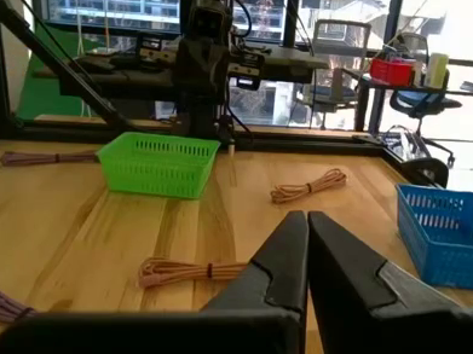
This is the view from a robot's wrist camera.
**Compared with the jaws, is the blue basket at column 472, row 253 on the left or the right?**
I'm going with right.

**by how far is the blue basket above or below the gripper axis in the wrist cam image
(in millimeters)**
The blue basket is 165 millimetres down.

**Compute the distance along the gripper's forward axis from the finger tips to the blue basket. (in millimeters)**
Roughly 230 millimetres ahead of the tips.

